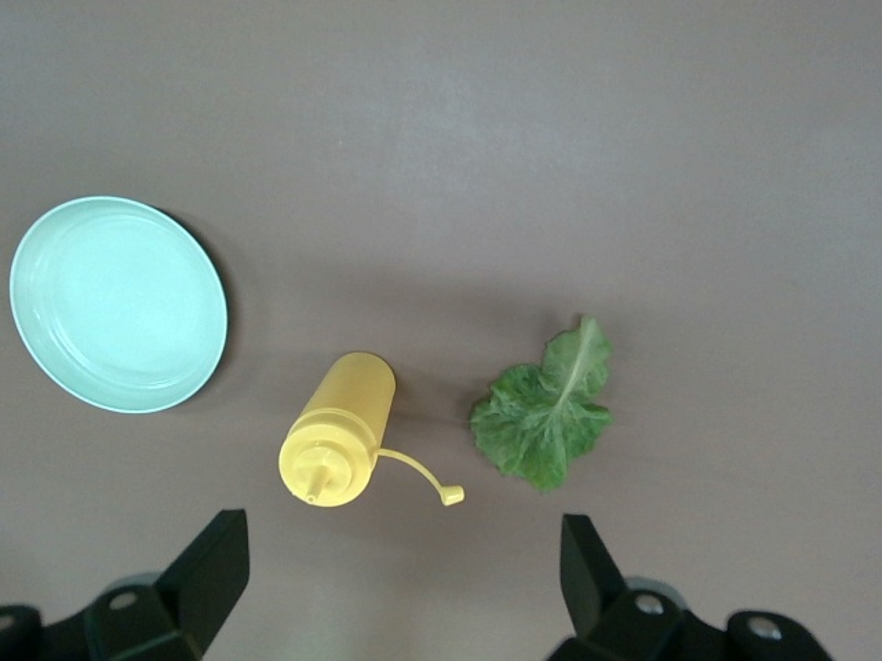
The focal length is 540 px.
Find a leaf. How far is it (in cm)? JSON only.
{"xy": [538, 420], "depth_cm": 49.1}
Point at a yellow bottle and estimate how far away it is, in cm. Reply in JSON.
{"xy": [332, 448], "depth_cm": 34.2}
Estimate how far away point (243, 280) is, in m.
0.491
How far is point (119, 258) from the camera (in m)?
0.485
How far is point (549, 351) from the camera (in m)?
0.490
